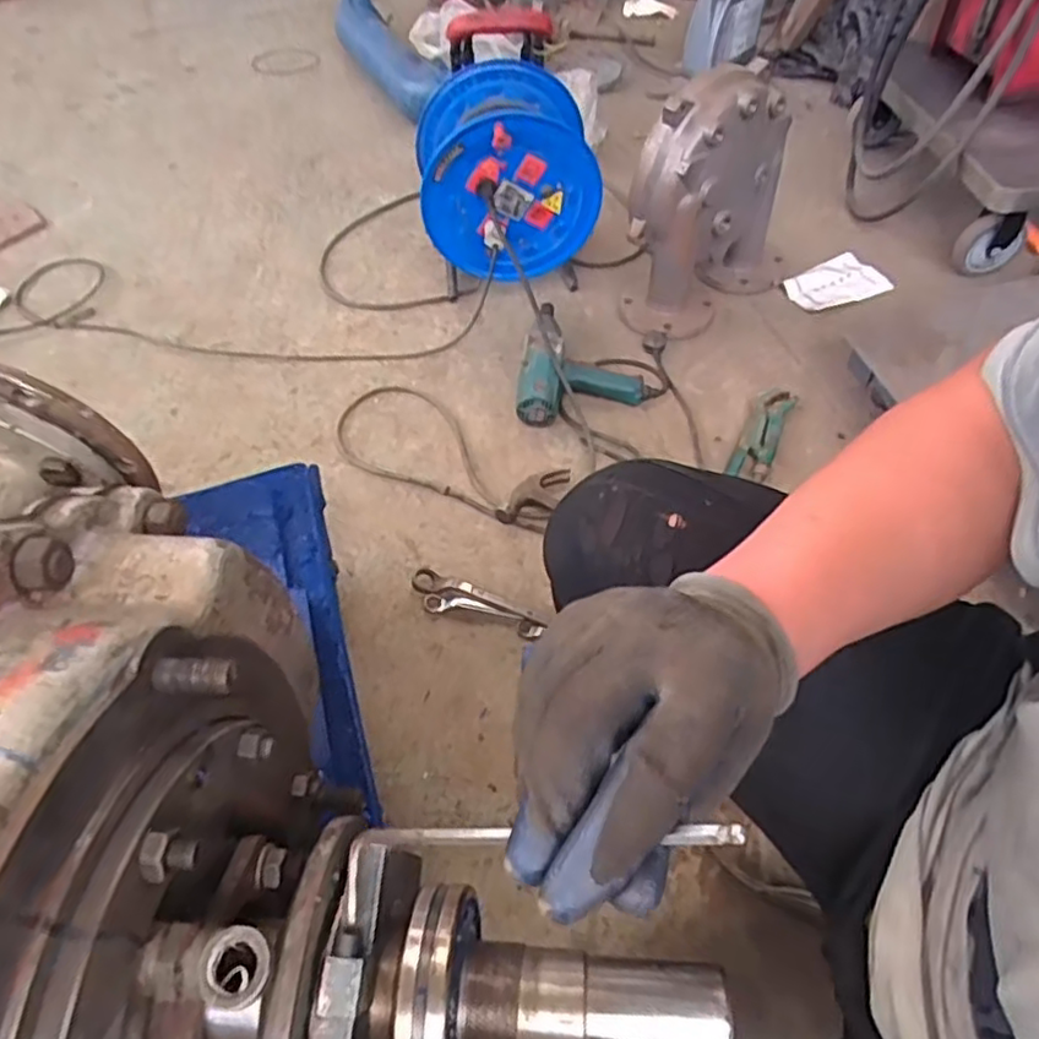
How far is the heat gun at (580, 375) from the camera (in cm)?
124.0
